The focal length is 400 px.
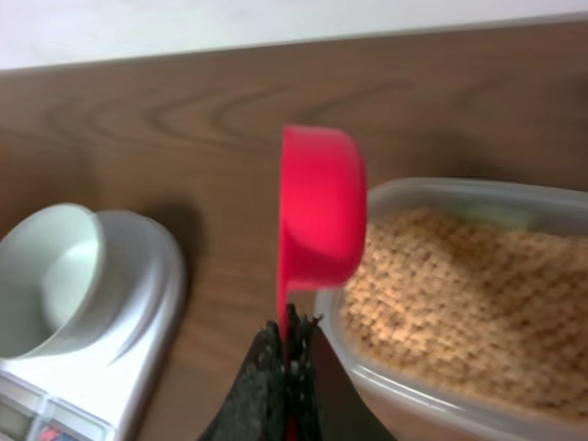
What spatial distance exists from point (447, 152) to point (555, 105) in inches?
3.38

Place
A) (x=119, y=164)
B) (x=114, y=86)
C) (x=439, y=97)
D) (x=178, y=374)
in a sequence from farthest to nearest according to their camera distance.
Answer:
(x=114, y=86), (x=119, y=164), (x=439, y=97), (x=178, y=374)

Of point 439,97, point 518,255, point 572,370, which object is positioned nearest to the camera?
point 572,370

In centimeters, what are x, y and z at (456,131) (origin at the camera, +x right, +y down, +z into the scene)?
(13.2, -7.2, 32.7)

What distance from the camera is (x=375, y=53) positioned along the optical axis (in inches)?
15.61

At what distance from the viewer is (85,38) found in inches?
20.92

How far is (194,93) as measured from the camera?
459mm

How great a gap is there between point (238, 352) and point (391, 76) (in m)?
0.281

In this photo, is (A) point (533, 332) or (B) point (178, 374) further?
(B) point (178, 374)

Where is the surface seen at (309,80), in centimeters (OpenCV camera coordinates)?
(1.5, -14.4, 40.8)

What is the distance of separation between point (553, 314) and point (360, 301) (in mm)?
94

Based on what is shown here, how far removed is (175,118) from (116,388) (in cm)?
29.1

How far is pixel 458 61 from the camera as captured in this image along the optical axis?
35.9 cm

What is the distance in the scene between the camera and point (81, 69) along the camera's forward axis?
0.576 metres

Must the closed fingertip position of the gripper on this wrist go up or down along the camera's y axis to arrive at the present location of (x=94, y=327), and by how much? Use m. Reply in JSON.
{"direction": "down", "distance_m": 0.043}

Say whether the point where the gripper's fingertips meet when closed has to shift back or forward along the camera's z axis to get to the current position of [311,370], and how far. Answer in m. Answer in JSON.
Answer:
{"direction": "back", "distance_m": 0.024}

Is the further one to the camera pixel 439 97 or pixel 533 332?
pixel 439 97

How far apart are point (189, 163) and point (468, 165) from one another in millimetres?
262

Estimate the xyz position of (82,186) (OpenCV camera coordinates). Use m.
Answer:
(-0.244, -0.039, 0.447)

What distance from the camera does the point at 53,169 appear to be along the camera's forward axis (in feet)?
1.580

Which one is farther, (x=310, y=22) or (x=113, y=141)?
(x=113, y=141)

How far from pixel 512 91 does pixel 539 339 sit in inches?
8.52

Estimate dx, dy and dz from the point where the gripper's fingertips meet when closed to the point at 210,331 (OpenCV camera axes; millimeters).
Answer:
(-62, 53, 217)

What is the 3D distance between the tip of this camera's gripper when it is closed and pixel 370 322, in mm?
134

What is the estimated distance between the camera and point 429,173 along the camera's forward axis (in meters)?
0.317

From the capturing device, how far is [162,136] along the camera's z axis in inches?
17.41

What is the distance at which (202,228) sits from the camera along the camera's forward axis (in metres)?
0.362
